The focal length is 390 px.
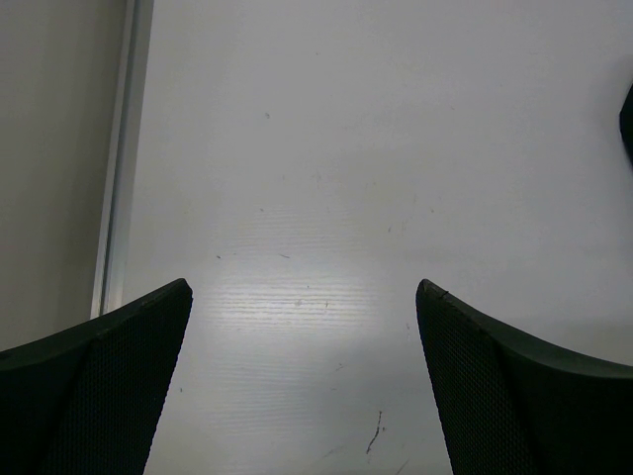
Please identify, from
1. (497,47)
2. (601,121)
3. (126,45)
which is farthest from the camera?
(126,45)

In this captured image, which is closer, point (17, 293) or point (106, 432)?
point (106, 432)

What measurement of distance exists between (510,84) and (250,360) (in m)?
0.43

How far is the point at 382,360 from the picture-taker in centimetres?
38.6

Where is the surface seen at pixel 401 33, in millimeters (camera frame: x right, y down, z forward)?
(104, -257, 476)

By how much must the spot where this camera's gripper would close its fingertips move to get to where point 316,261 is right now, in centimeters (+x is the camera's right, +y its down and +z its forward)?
(0.6, 0.5, 26.6)

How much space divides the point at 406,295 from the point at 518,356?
0.33 metres

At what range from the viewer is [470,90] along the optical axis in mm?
452

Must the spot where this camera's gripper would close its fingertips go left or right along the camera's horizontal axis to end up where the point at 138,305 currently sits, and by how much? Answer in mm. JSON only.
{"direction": "left", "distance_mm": 45}

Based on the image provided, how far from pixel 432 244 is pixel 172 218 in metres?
0.29

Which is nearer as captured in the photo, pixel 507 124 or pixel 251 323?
pixel 251 323

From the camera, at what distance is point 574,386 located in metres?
0.06

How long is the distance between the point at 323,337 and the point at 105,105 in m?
0.41

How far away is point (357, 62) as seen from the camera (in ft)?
1.54

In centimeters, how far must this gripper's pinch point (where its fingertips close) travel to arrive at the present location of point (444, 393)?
6.3

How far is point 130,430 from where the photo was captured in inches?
3.96

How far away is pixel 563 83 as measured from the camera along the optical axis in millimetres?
446

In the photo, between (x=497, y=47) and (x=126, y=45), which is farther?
(x=126, y=45)

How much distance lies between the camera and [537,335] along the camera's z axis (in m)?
0.38

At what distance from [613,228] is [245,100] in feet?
1.41

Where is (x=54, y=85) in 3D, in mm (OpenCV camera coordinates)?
(-289, -172, 424)

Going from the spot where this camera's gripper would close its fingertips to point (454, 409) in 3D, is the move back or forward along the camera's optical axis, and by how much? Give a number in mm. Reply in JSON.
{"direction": "back", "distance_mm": 44}

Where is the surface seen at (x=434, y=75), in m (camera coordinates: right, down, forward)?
(0.140, -0.197, 0.459)

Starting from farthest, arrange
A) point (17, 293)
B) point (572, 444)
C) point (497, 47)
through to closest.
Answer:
point (497, 47) → point (17, 293) → point (572, 444)

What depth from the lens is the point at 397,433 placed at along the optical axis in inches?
14.55

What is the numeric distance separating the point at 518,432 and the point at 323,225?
358 millimetres

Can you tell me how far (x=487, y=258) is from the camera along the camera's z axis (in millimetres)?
404
